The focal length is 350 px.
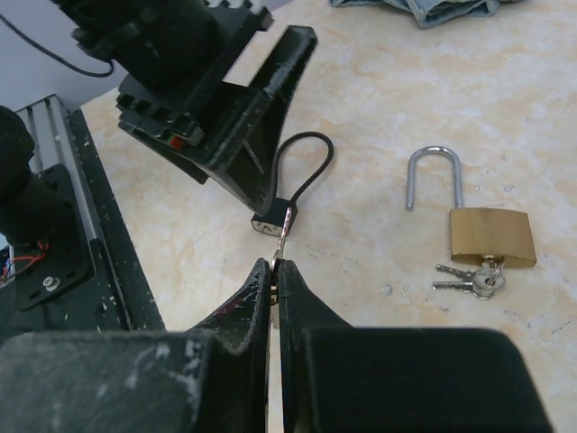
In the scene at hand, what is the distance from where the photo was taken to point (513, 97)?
37.0cm

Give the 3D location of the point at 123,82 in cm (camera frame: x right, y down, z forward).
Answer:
(-10.2, -8.5, 21.7)

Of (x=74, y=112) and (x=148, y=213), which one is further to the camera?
(x=74, y=112)

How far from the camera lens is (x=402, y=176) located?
337mm

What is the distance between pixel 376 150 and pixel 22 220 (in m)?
0.356

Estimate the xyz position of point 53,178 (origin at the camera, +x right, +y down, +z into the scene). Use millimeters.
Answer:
(-289, -51, 431)

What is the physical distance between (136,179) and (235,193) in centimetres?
24.3

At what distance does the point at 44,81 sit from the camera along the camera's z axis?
1.843 feet

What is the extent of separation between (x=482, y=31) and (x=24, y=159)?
54.3 centimetres

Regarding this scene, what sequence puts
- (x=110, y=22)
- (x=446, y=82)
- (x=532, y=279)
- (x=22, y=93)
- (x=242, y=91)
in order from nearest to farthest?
(x=110, y=22)
(x=242, y=91)
(x=532, y=279)
(x=446, y=82)
(x=22, y=93)

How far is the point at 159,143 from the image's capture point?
226 mm

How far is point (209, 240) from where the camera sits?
33.7 cm

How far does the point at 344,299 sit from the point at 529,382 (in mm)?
248

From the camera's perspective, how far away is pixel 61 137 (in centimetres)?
50.1

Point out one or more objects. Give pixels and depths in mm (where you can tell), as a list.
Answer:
- brass padlock (491, 236): 264 mm
- thin metal key (282, 239)

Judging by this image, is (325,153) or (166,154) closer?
(166,154)

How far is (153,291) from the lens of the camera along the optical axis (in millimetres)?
315

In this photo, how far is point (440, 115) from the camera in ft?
1.233
